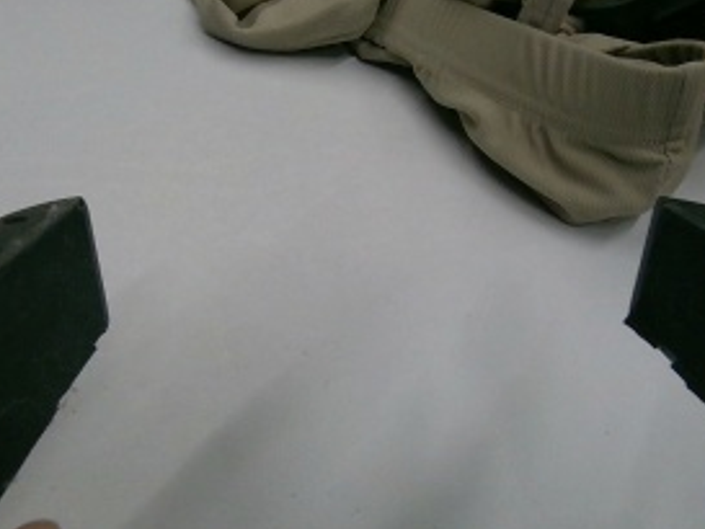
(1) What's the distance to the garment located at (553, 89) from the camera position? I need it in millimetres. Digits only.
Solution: 186
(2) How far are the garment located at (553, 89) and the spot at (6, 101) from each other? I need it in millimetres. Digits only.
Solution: 182
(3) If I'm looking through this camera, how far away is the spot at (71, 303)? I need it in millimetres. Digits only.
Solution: 80
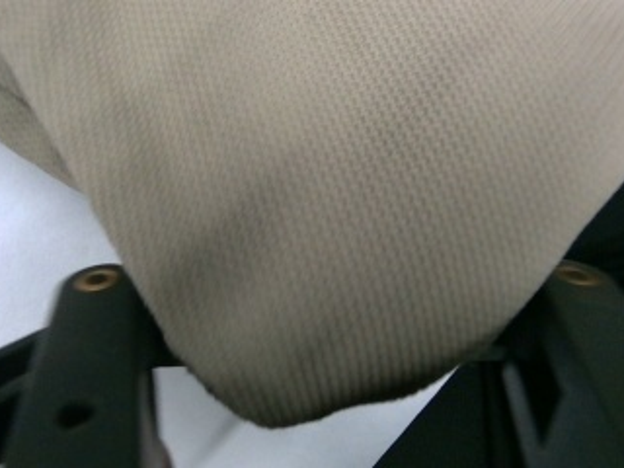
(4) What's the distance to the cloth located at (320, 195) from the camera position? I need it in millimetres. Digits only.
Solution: 74
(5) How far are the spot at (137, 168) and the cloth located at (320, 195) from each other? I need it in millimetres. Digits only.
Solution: 34
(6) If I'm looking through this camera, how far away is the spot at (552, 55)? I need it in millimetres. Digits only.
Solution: 75
